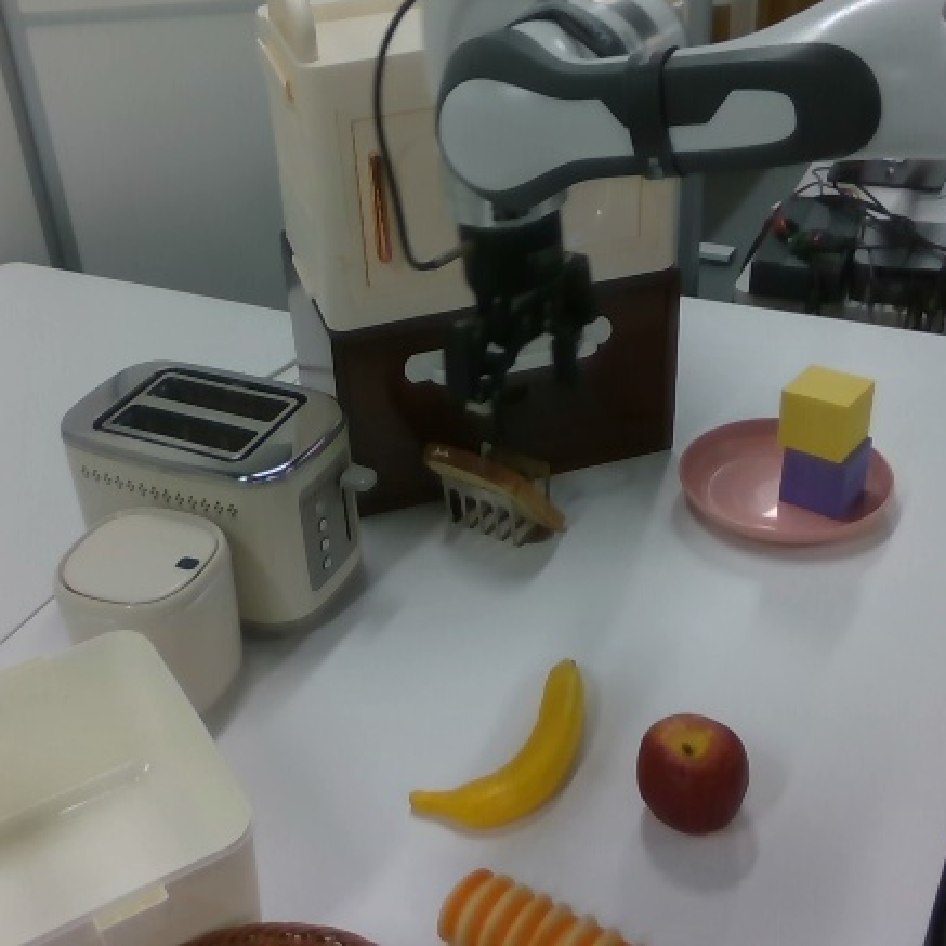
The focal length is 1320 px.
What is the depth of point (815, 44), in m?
0.645
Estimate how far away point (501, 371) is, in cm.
96.4
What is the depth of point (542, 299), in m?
0.971
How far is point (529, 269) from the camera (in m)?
0.924
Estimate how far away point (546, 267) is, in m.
0.929
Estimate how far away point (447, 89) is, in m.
0.762
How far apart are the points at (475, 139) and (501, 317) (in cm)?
21.6
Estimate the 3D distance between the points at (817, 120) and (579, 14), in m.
0.184
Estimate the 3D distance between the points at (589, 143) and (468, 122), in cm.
7.3
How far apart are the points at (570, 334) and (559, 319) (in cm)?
2.8
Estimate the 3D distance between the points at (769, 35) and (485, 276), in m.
0.309
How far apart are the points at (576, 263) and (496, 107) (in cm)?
27.7
